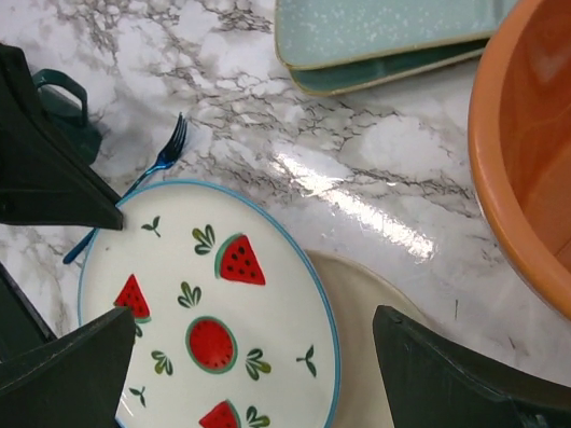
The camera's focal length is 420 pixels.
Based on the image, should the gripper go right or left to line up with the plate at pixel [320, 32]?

right

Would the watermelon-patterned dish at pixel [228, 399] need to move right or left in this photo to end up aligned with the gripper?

right

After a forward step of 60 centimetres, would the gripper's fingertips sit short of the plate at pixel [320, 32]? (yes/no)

no

